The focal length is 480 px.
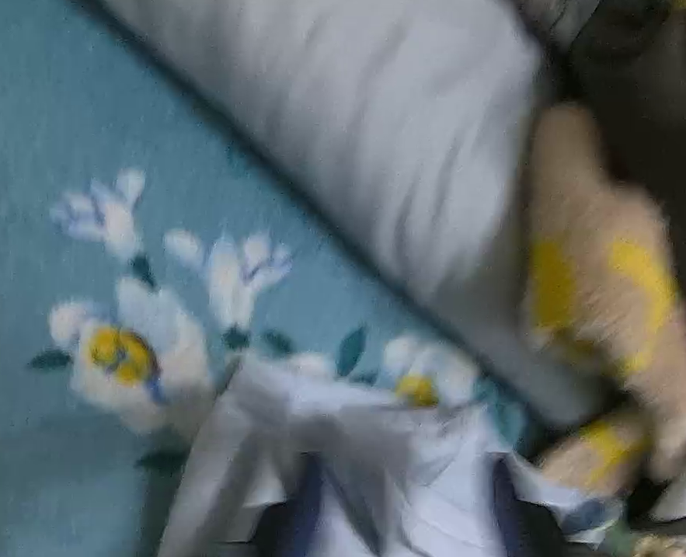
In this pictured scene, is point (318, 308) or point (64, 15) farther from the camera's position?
point (318, 308)

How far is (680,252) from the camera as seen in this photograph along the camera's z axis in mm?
177

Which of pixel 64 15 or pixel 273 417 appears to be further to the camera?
pixel 273 417

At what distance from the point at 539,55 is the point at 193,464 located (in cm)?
21.4

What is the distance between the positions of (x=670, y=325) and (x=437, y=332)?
106 mm

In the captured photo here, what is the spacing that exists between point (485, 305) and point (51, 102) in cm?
17.5

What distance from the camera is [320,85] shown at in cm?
14.0

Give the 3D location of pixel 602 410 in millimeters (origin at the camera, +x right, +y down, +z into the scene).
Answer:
(149, 74, 240)

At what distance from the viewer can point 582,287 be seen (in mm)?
166

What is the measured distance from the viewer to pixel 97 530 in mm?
124

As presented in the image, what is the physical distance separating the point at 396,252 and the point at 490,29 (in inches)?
3.83

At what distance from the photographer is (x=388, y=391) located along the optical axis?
7.79 inches

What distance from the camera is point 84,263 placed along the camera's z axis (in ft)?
0.418

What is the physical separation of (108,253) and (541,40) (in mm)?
198

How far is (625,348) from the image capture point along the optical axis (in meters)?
0.161

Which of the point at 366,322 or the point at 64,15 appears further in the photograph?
the point at 366,322

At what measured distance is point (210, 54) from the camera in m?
0.130

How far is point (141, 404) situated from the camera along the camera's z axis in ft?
0.451

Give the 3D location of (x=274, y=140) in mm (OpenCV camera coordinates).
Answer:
(-23, -45, 151)

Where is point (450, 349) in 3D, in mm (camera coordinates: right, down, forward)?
(51, 34, 223)

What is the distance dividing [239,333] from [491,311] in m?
0.101
